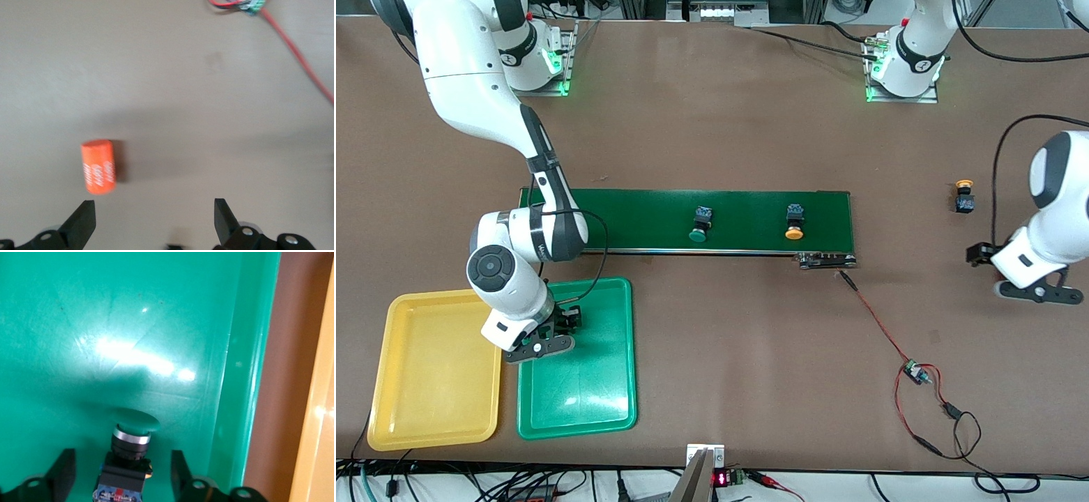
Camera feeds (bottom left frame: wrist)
The left-right offset of the green tray @ column 96, row 319 with respect to the end effector is 2.6 cm to the left.
The gripper's remaining advance to be level with the green button @ column 126, row 457 is 1.3 cm.
To bring the jaws onto the green tray @ column 96, row 319 vertically in the wrist view, the gripper should travel 10.2 cm up.
